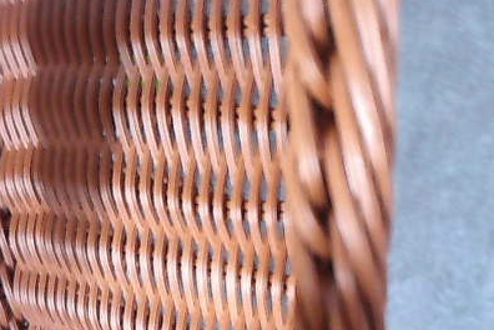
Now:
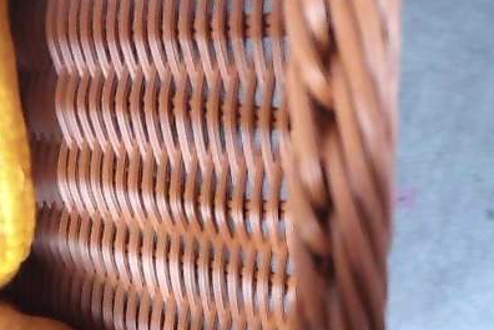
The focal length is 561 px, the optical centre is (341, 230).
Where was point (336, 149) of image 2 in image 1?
moved
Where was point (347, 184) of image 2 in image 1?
moved
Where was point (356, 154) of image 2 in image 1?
moved
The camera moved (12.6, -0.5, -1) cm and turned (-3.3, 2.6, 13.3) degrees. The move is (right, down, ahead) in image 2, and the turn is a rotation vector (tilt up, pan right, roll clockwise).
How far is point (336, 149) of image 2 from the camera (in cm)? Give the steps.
Same point in image 1: it moved, so can't triangulate
Depth by eye ≈ 7.8 cm
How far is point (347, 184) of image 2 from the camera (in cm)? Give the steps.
Same point in image 1: it moved, so can't triangulate
Depth by eye ≈ 7.8 cm
